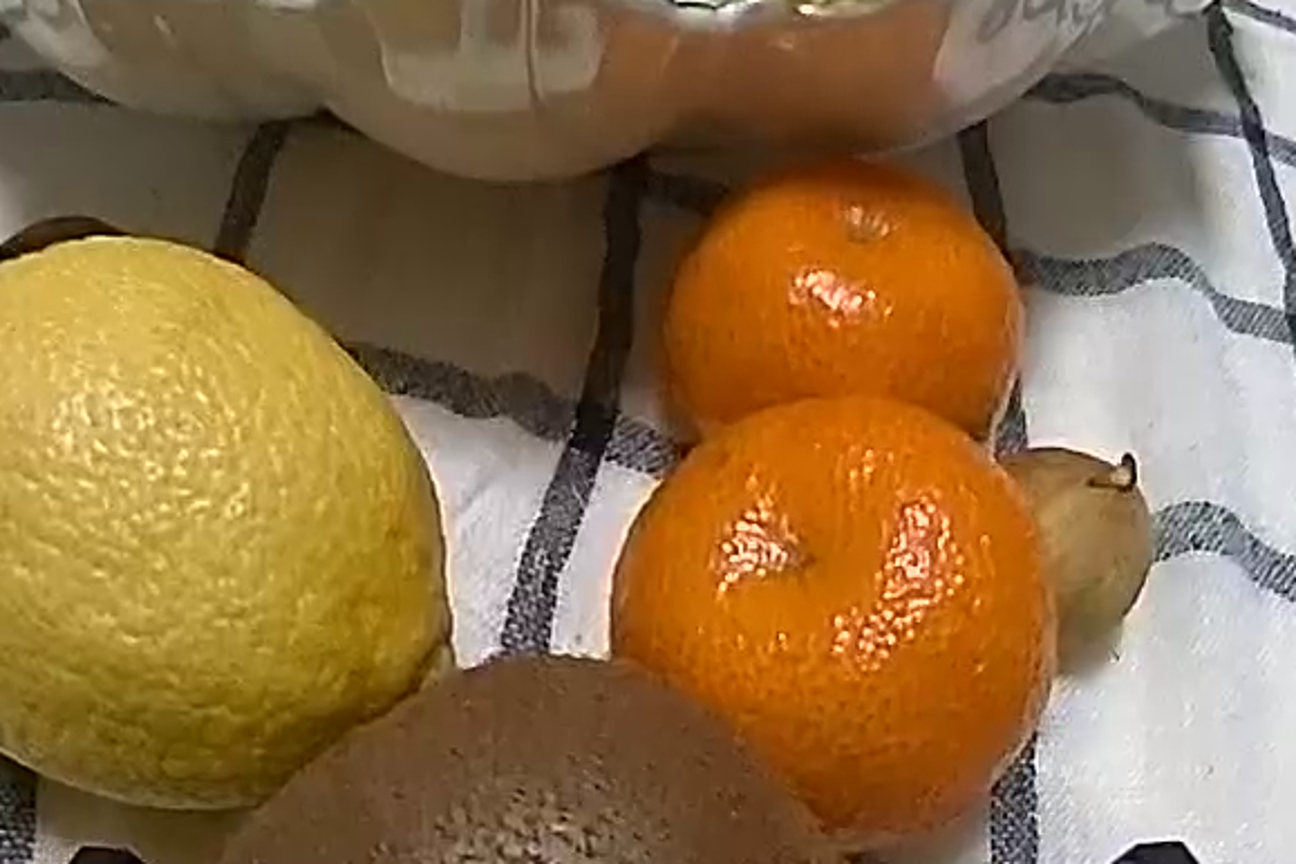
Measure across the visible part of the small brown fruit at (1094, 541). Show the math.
Actual span ≈ 2.3 cm
Edge pixels: (1066, 448), (1120, 625)
Span in pixels = √((1120 − 1066)² + (625 − 448)²) = 185 px
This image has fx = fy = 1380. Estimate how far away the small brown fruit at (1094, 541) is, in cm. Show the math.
Depth = focal length × actual span / span in pixels = 1380 × 2.3 / 185 = 17.2 cm
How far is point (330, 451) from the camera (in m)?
0.122
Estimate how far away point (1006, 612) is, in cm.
13.1
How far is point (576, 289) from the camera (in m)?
0.200
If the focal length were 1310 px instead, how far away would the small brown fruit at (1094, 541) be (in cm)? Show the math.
Depth = focal length × actual span / span in pixels = 1310 × 2.3 / 185 = 16.3 cm
